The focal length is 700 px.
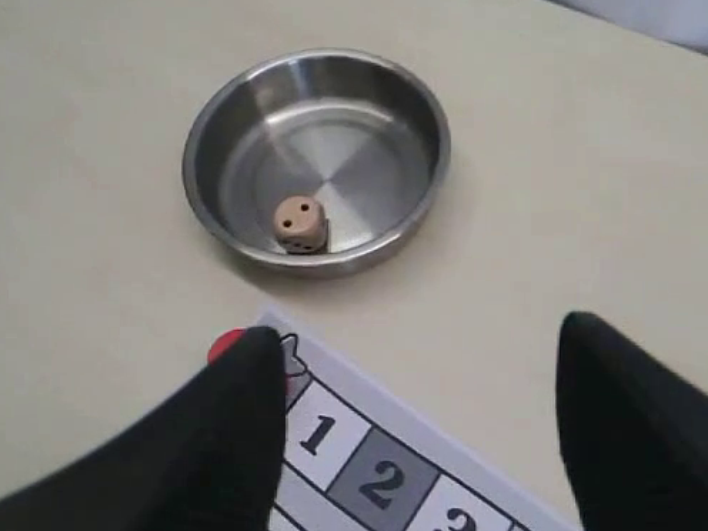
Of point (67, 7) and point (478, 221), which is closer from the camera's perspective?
point (478, 221)

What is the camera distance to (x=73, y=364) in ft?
1.509

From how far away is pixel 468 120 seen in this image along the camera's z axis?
0.515 metres

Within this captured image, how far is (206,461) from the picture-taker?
0.269ft

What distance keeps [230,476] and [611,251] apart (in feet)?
1.322

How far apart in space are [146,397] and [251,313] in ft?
0.259

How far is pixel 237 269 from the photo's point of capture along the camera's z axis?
0.478 m

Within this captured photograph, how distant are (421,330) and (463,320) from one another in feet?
0.087

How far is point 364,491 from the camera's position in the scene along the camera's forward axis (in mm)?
403

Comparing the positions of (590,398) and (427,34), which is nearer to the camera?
(590,398)

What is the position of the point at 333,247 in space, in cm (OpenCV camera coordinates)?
(-1.4, -1.2, 47.5)

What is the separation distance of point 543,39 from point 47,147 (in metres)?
0.395

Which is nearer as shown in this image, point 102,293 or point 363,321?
point 363,321

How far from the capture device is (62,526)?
65mm

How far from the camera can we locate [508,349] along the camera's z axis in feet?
1.404

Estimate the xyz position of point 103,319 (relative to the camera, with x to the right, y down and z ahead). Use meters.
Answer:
(-0.162, 0.034, 0.473)

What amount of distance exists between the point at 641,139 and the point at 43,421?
1.421ft

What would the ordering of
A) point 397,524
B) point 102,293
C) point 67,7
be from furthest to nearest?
point 67,7 → point 102,293 → point 397,524

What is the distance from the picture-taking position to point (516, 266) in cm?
45.3

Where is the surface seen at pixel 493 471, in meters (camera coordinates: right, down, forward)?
(0.077, 0.113, 0.397)

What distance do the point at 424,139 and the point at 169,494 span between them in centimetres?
43.5

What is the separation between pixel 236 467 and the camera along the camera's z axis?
9.5cm

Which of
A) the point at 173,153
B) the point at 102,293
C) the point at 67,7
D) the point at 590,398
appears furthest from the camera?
the point at 67,7
